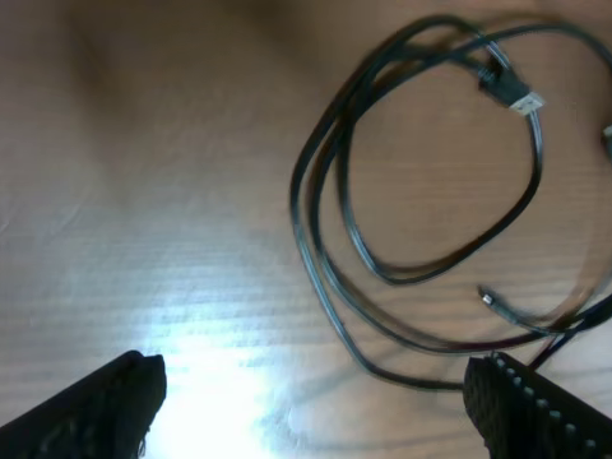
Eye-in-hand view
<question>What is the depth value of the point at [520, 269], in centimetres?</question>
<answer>I'd estimate 25.7 cm.</answer>
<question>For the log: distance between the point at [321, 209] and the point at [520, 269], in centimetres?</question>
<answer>I'd say 14.3 cm.</answer>
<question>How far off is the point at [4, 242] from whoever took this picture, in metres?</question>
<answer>I'd estimate 0.164 m.</answer>
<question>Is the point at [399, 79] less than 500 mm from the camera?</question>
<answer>yes</answer>
